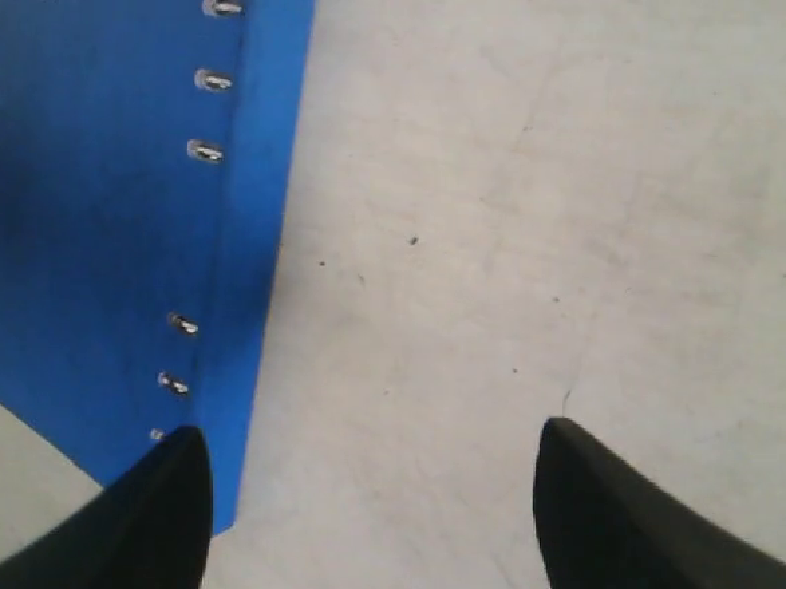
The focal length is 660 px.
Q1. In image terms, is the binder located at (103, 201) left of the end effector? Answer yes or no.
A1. yes

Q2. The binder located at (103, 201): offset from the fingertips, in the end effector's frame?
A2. left: 8.6cm, up: 2.7cm, forward: 11.2cm

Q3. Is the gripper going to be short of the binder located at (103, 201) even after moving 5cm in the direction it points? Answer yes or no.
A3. yes

